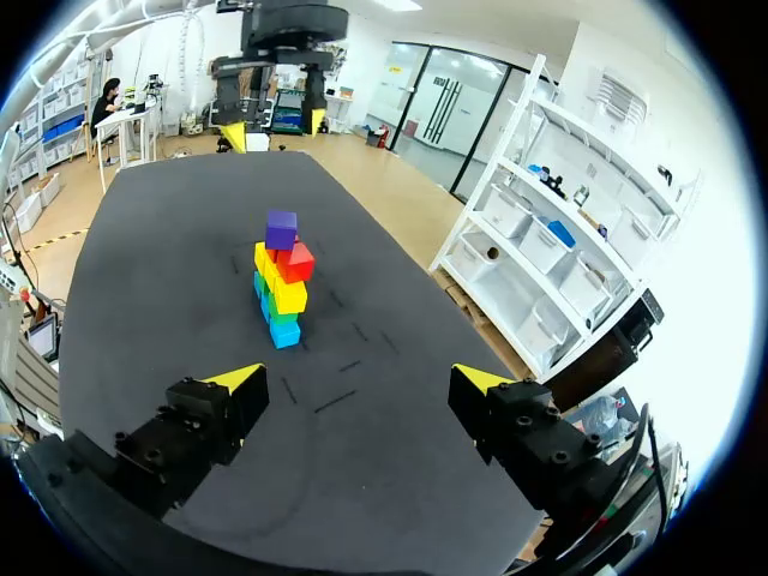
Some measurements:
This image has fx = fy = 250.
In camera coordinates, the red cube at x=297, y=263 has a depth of 25 cm.
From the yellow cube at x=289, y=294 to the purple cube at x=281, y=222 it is 8 cm.
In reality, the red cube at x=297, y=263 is 4 cm wide.
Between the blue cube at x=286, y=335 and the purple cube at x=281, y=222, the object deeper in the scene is the blue cube.
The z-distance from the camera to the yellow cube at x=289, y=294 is 26 cm.
